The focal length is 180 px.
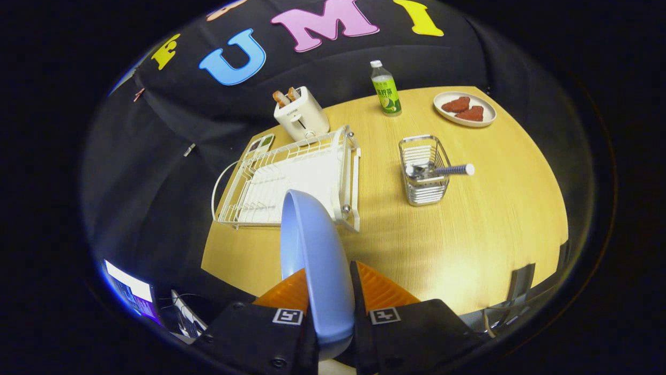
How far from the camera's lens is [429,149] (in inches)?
11.50

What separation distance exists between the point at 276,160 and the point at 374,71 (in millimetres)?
430

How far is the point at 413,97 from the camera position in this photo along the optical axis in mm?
502

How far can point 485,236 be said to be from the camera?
0.20 meters

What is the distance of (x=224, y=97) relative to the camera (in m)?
0.60

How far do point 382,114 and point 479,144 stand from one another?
315mm

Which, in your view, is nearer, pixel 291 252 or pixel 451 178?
pixel 291 252

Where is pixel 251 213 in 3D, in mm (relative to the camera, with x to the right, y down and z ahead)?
(-234, 84, 458)

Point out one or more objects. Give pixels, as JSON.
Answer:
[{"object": "plate", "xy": [312, 251]}]

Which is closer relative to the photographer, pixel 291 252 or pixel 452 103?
pixel 291 252

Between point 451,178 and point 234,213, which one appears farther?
point 234,213

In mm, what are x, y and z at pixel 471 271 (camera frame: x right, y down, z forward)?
(217, 149, 180)

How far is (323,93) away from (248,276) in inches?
30.51

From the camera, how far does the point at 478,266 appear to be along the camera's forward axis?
17.8cm

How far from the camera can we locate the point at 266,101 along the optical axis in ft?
2.15

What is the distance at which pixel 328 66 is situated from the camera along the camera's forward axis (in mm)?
519

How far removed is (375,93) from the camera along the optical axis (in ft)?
2.05

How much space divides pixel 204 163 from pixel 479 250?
1.22 m
